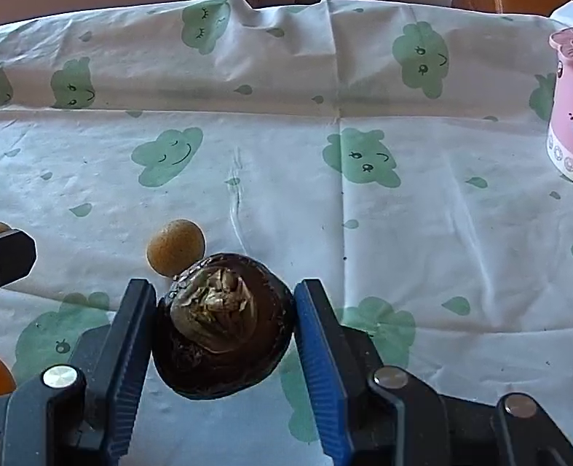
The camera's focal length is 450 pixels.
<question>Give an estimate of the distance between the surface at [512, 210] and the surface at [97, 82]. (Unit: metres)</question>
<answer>Approx. 0.318 m.</answer>
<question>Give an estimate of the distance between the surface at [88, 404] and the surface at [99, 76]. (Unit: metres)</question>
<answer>Approx. 0.318 m.</answer>
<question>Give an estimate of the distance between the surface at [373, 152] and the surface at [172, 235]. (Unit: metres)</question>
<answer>Approx. 0.142 m.</answer>
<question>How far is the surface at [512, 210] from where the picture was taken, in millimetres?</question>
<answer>Approx. 235 mm.</answer>
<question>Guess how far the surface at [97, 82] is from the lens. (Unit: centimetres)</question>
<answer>Approx. 32.5 cm.</answer>
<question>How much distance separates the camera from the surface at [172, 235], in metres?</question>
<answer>Approx. 0.195 m.</answer>
